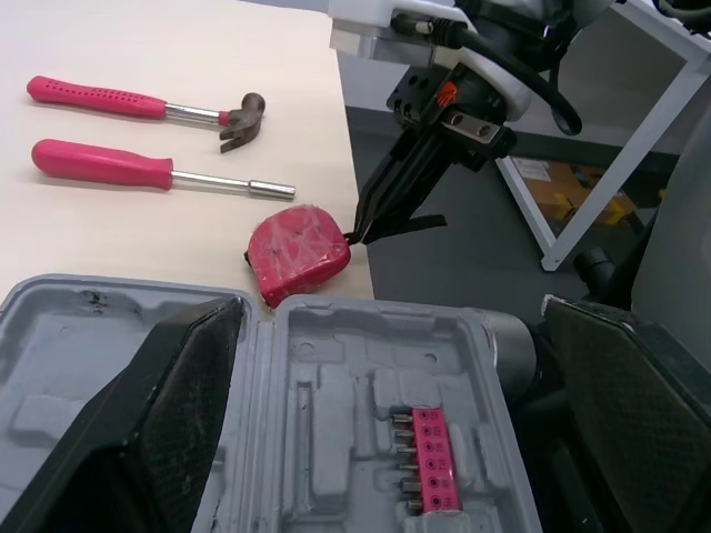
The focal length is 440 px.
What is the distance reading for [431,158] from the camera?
24.6cm

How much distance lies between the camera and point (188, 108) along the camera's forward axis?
364mm

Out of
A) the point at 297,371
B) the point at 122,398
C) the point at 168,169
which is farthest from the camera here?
the point at 168,169

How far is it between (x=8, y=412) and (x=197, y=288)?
0.311ft

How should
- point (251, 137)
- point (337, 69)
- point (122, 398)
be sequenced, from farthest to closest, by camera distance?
point (337, 69) → point (251, 137) → point (122, 398)

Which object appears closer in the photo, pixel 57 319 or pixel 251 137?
pixel 57 319

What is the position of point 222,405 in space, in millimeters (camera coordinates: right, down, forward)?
(-27, 27, 85)

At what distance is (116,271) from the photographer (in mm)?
253

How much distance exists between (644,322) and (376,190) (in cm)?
19.8

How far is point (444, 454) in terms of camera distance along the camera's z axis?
0.203 m

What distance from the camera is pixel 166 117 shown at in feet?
1.197

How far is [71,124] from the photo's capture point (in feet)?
1.098

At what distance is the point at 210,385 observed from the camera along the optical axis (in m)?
0.078

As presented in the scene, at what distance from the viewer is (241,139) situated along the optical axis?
359 mm

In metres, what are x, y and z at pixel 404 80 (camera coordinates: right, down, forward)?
(0.026, -0.111, 0.256)

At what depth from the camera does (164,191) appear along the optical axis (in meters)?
0.308

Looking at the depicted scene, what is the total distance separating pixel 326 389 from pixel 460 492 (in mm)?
78

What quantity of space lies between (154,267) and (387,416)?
16.3cm

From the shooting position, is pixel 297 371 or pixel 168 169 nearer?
pixel 297 371

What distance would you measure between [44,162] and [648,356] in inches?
13.42

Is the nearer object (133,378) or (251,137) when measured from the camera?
(133,378)

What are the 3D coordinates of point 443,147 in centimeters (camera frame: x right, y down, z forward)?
(4.7, -6.8, 24.4)
